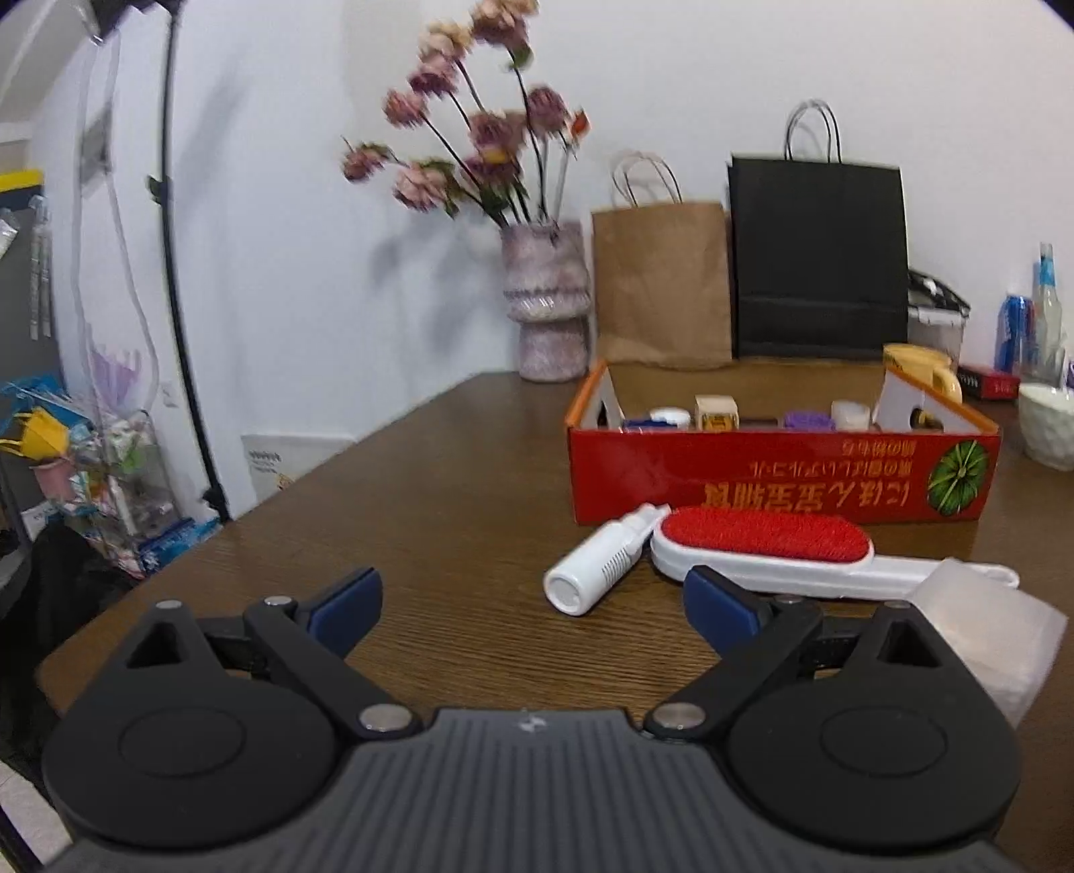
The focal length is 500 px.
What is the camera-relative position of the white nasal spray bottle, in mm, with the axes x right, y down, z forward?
(27, 65, 252)
